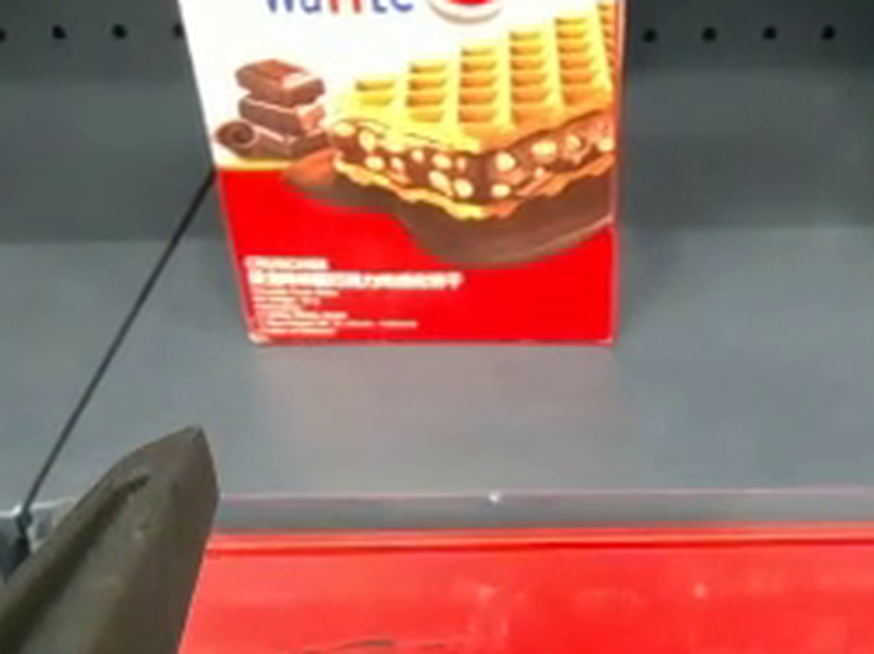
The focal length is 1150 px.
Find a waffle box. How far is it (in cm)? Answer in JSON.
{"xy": [400, 1], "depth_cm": 27.9}
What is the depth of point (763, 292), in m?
0.347
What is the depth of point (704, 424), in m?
0.291
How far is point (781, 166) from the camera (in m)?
0.424
